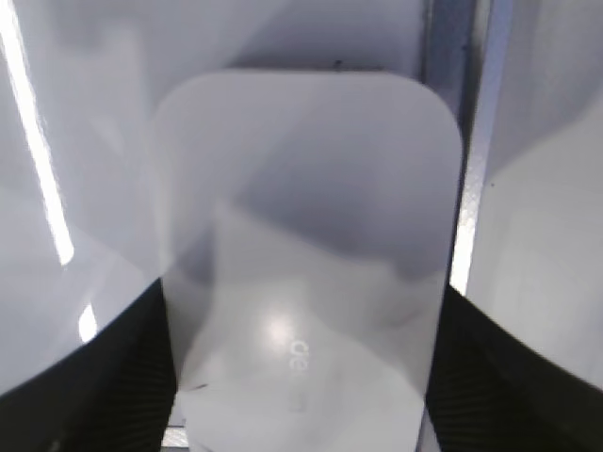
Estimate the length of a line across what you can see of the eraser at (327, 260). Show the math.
Actual size ≈ 5.9 cm
Edge pixels: (173, 260), (448, 260)
Size in the image = 448 - 173 = 275 px
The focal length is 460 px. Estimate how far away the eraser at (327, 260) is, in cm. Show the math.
Depth = focal length · actual size / size in the image = 460 · 5.9 / 275 = 9.9 cm
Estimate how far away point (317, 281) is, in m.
0.100
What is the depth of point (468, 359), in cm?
8.9
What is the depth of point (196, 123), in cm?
9.3
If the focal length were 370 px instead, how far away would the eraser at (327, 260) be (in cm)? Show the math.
Depth = focal length · actual size / size in the image = 370 · 5.9 / 275 = 7.9 cm
